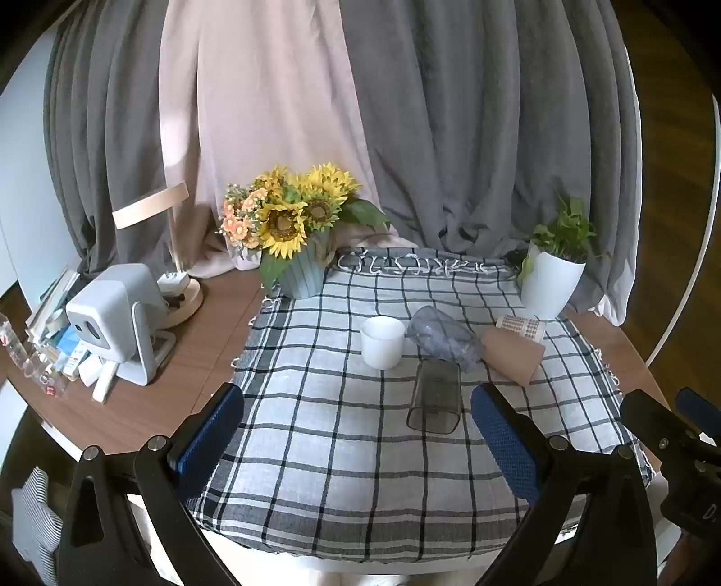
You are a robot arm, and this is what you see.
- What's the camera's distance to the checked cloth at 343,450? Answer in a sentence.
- The z-distance from the camera to the checked cloth at 343,450 is 12.6 in.
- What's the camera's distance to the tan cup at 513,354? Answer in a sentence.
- The z-distance from the camera to the tan cup at 513,354 is 14.8 in.
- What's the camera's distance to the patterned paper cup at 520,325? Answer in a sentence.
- The z-distance from the camera to the patterned paper cup at 520,325 is 16.8 in.
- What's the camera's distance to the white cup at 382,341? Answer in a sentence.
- The z-distance from the camera to the white cup at 382,341 is 15.3 in.
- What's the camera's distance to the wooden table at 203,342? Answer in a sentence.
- The z-distance from the camera to the wooden table at 203,342 is 19.2 in.
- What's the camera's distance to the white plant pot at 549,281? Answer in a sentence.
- The z-distance from the camera to the white plant pot at 549,281 is 18.5 in.
